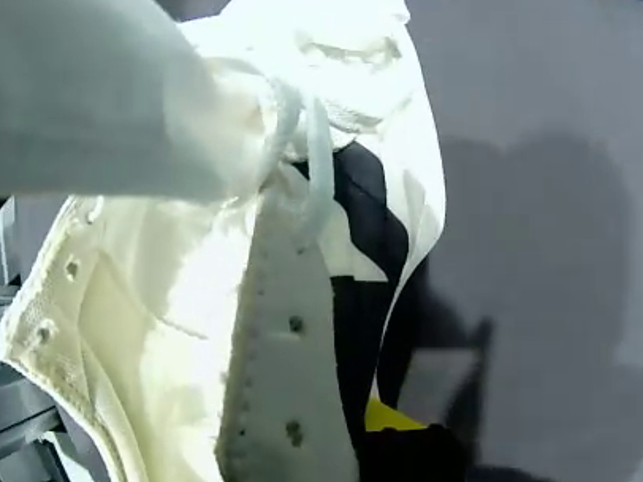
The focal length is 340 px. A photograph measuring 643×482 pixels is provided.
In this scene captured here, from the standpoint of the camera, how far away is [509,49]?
16.9cm

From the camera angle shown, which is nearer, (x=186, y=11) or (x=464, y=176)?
(x=464, y=176)

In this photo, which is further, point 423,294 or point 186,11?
point 186,11

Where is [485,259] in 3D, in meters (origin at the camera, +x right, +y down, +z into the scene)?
(0.090, 0.009, 0.171)

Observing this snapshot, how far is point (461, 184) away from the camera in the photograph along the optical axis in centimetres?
17.5

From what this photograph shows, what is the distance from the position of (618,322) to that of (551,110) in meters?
0.14

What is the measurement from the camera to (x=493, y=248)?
17.0 centimetres

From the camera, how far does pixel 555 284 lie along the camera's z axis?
16.0cm

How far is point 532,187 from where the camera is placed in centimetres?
16.5

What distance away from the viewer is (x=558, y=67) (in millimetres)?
161

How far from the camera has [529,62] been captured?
16.6cm

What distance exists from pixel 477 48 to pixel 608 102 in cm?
10.1

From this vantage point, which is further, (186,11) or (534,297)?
(186,11)

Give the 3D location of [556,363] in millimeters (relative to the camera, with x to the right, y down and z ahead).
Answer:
(142, 72, 157)

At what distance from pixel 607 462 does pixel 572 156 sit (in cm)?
22.6

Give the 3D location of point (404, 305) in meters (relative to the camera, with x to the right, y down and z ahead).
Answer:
(0.046, 0.035, 0.180)

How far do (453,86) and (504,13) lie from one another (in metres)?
0.08

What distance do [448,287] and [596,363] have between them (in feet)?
0.39

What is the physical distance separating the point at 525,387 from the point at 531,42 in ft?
0.74

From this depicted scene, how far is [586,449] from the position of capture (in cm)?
14.5

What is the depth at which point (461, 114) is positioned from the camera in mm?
175
